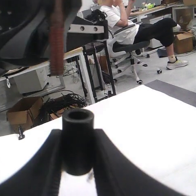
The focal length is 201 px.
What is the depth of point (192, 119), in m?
0.555
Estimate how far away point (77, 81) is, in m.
2.965
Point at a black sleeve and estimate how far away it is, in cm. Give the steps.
Pixel: (77, 139)
Opposite edges: (77, 108), (77, 175)
Size in the image = 175 - 108 = 67 px
True size ≈ 3.6 cm
Depth = focal length × true size / size in the image = 201 × 3.6 / 67 = 10.8 cm
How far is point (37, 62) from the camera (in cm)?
17.8
